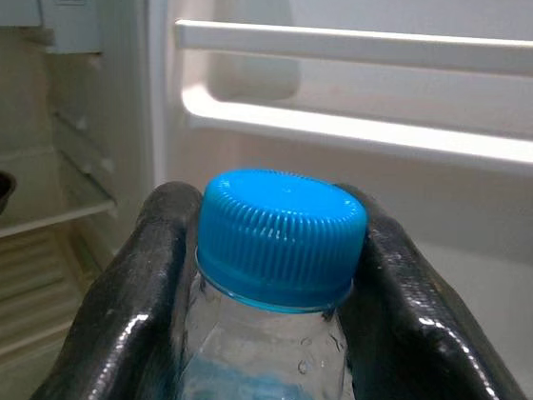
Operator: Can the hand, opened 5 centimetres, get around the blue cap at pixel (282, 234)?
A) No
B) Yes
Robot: B) Yes
